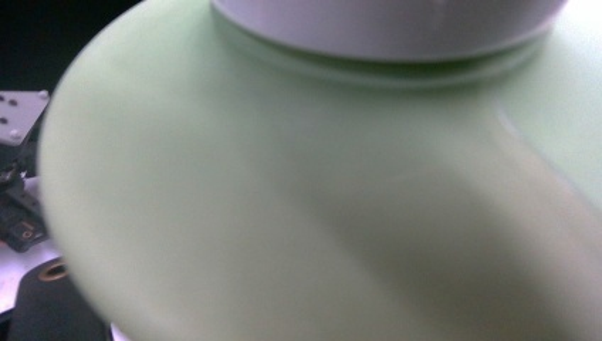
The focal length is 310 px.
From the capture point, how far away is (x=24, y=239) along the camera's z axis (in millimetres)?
241

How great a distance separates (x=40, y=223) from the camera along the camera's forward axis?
251mm

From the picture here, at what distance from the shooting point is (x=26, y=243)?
24.1 centimetres

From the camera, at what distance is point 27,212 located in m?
0.25
